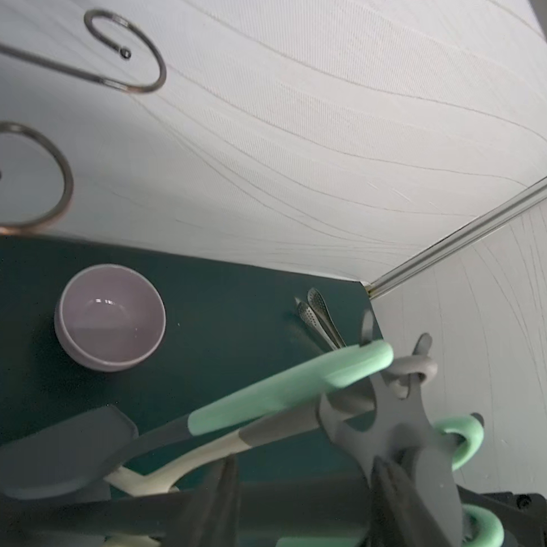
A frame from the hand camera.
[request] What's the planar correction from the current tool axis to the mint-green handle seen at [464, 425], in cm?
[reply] 5.7cm to the right, then 2.0cm down
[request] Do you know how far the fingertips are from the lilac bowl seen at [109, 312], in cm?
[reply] About 43.1cm
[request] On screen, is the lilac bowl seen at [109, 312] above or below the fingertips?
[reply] Above
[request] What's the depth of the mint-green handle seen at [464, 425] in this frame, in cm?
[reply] About 13.6cm
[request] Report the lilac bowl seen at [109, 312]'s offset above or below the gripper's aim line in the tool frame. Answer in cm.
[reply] 16.2cm down
